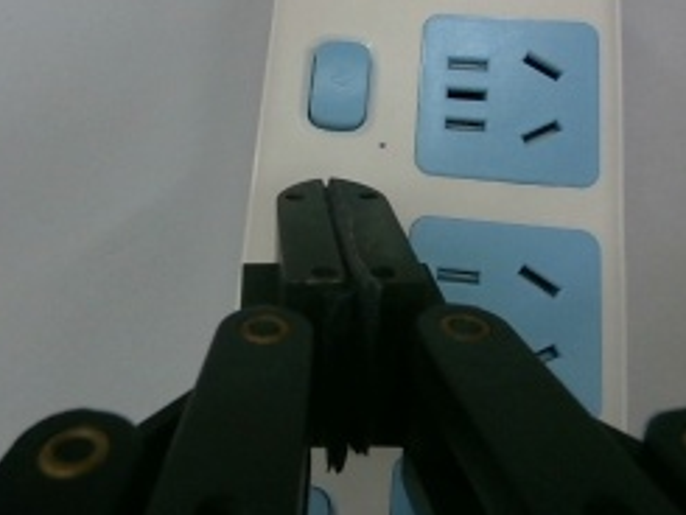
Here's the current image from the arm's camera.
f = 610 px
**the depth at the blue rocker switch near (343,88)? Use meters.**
0.124 m

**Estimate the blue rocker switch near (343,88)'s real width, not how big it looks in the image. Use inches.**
0.5 in

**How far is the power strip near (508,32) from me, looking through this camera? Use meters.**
0.124 m

